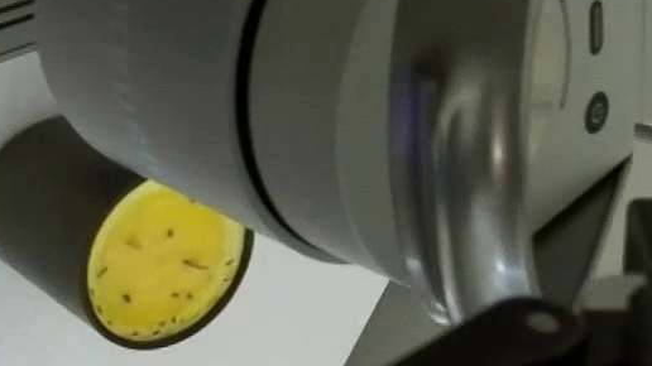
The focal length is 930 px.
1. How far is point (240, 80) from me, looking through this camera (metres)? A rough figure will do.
roughly 0.22 metres
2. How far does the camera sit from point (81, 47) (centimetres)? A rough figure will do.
roughly 26 centimetres
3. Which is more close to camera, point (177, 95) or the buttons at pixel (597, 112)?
point (177, 95)
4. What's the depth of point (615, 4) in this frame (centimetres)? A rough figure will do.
roughly 26 centimetres
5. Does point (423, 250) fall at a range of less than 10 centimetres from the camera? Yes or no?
no
